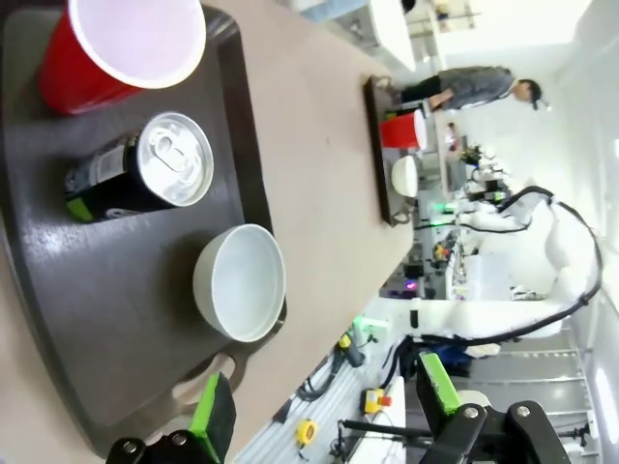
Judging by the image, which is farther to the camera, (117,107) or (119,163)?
(117,107)

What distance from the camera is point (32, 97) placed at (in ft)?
0.632

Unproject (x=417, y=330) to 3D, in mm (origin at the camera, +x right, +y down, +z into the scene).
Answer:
(365, 286, 1045)

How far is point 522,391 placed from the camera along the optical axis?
9.826 feet

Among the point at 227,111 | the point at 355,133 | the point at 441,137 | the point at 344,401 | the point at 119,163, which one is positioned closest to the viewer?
the point at 119,163

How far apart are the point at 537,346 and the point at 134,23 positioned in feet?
15.474

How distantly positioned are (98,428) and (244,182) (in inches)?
11.95

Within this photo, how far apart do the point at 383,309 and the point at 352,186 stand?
55.3 cm

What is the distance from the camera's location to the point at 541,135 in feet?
10.760

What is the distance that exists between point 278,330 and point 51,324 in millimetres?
263

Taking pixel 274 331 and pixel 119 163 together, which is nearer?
pixel 119 163

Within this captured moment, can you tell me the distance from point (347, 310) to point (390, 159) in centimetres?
40.0

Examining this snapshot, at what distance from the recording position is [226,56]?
365mm

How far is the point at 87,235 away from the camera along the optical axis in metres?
0.245

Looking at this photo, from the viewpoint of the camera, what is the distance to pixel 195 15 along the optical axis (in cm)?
19.7

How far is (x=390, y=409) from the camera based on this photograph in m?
1.110

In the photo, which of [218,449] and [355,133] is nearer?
[218,449]

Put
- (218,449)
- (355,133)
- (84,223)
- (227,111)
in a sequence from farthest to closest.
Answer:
(355,133), (227,111), (84,223), (218,449)

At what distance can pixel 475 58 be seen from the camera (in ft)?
10.022

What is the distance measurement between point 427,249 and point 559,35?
2.866 m

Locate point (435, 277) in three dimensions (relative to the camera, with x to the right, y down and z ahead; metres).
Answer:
(1.035, 0.296, 2.573)

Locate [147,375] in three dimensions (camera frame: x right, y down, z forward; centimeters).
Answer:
(-14.5, 12.7, 29.1)

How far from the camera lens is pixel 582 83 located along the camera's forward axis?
2686 mm
